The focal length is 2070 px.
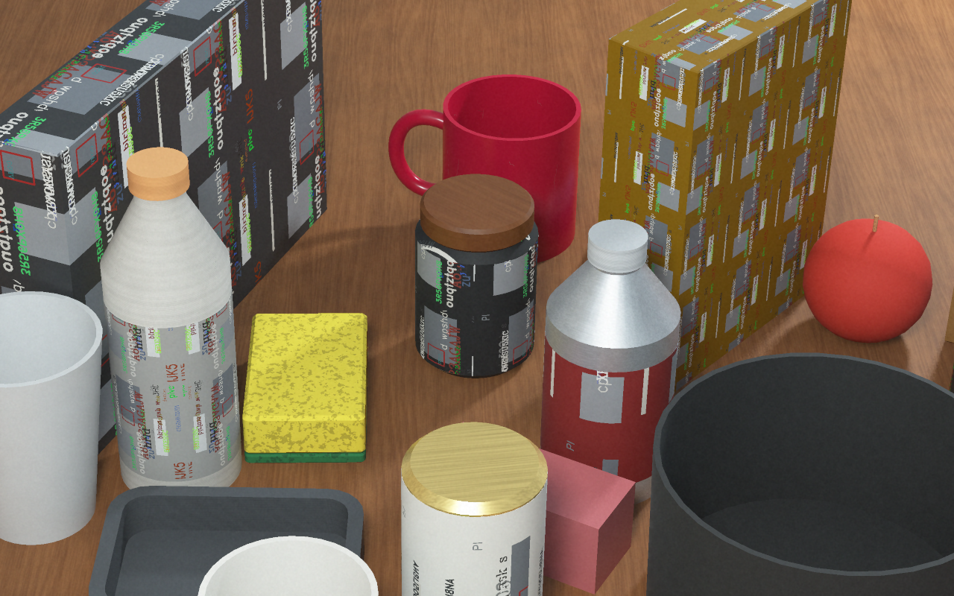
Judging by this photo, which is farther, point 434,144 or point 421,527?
point 434,144

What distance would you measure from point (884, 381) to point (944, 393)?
0.110 ft

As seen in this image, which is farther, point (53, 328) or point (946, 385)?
point (946, 385)

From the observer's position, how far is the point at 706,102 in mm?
1083

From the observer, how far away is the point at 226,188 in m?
1.196

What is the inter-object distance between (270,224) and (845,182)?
15.40 inches

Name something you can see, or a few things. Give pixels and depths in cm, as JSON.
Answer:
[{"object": "bottle", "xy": [610, 357], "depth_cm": 104.2}, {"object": "mug", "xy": [506, 157], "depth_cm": 124.7}]

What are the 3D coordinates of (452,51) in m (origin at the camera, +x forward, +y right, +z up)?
(1.530, -0.018, 0.182)

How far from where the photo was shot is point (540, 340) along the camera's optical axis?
122.4 centimetres

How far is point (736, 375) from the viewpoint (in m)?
1.046

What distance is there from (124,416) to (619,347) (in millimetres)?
260

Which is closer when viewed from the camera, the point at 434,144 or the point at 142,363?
the point at 142,363

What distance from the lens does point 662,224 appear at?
1127 mm

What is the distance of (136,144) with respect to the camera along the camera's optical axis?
1085 millimetres

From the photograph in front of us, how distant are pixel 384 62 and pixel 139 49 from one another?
1.385 feet

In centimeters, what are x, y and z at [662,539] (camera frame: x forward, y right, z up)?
(97.9, 8.7, -11.4)

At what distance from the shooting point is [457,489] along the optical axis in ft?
3.001

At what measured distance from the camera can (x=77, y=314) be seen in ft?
3.459
